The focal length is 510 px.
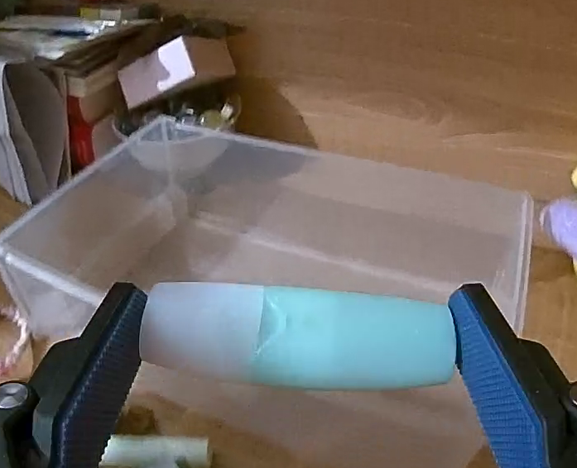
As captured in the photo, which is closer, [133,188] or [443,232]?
[443,232]

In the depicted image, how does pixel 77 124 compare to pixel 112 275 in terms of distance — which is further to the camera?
pixel 77 124

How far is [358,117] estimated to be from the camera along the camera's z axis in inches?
16.38

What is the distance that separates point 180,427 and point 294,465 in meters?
0.062

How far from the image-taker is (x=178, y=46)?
1.199 feet

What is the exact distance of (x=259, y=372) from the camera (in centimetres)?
10.8

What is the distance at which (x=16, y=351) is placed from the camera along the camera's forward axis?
275 millimetres

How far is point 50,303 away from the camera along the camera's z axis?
0.825 feet

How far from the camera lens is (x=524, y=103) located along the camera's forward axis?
35.1 centimetres

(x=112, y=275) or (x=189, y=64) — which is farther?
(x=189, y=64)

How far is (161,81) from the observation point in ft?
1.246

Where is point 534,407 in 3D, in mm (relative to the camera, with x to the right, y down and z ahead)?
(38, 28, 71)

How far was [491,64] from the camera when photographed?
0.345 meters

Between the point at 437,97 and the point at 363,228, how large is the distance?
131 millimetres

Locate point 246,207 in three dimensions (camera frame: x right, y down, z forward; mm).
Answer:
(-30, -18, 365)

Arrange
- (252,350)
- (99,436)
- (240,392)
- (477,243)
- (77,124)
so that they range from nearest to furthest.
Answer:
(99,436), (252,350), (240,392), (477,243), (77,124)

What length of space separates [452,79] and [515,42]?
58 mm

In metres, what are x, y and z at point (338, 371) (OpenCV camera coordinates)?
(0.011, 0.030, 0.108)

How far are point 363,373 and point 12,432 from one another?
0.071 m

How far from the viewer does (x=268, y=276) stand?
337 mm

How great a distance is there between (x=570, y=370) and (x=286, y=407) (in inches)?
6.75

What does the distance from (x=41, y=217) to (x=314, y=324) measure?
0.713 ft

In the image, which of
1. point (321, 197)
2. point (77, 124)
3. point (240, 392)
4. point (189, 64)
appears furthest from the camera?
point (77, 124)
